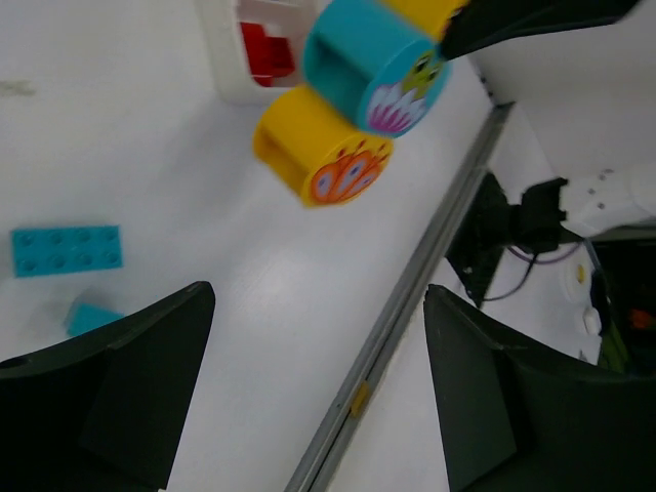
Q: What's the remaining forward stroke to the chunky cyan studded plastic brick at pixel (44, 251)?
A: 0.080 meters
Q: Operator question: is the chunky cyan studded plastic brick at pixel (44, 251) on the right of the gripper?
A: no
